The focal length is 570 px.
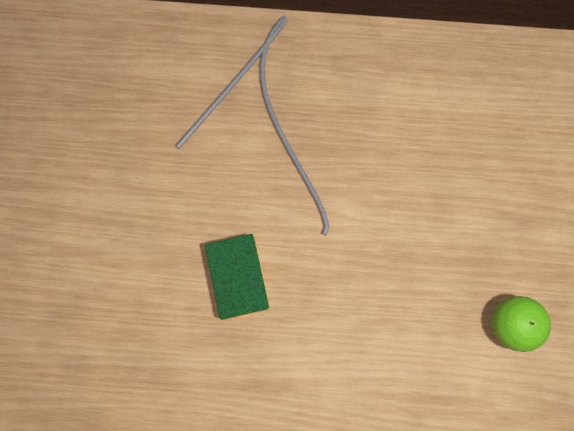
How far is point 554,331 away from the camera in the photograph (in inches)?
25.98

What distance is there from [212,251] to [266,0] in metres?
1.013

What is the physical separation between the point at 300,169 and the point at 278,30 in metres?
0.182

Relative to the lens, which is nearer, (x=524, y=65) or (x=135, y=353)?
(x=135, y=353)

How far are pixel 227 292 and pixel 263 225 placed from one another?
0.092 meters

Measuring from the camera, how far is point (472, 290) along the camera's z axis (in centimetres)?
66.8

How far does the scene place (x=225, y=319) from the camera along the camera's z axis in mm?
653

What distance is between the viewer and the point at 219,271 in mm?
645

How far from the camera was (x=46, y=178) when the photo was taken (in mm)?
692

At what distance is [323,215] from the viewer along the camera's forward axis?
67.8 centimetres

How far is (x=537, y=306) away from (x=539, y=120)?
23.7 cm

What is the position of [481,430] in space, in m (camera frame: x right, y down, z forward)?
(0.217, 0.239, 0.639)

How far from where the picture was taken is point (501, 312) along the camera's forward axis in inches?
24.56

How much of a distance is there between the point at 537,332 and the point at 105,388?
47.5 cm

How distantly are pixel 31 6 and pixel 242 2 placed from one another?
816mm

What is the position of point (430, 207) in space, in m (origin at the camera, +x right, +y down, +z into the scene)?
(0.171, -0.010, 0.687)

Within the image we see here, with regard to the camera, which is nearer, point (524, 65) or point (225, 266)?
point (225, 266)

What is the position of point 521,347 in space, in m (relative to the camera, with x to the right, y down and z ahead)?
(0.250, 0.141, 0.614)

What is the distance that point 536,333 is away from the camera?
60.6 centimetres

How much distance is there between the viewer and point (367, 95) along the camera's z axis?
71.3 centimetres
